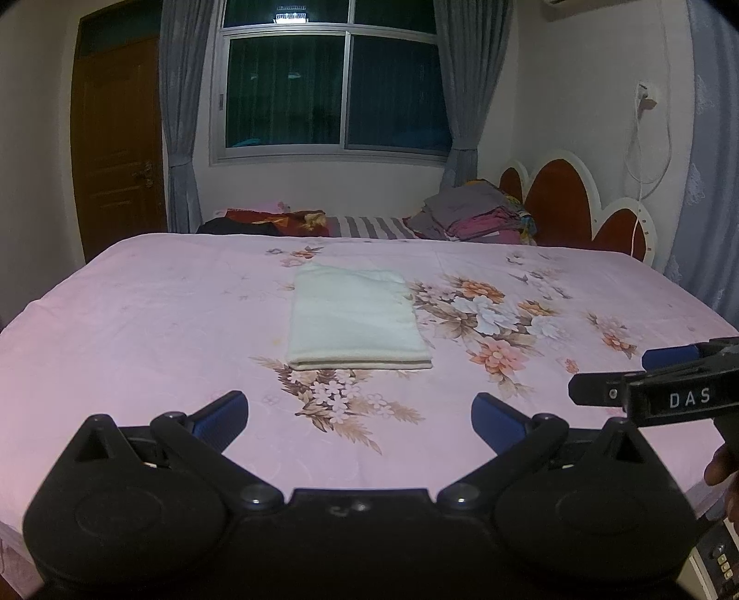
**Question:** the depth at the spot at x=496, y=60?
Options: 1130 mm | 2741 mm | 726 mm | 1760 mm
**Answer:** 1760 mm

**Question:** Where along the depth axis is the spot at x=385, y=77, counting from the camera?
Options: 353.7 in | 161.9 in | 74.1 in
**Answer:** 74.1 in

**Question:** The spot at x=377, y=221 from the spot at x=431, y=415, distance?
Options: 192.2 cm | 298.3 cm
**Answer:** 192.2 cm

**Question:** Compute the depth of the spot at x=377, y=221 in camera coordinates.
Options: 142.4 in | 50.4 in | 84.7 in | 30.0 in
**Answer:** 84.7 in

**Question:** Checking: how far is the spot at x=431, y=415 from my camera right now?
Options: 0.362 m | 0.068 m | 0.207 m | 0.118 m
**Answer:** 0.362 m

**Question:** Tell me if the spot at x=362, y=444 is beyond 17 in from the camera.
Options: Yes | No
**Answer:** No

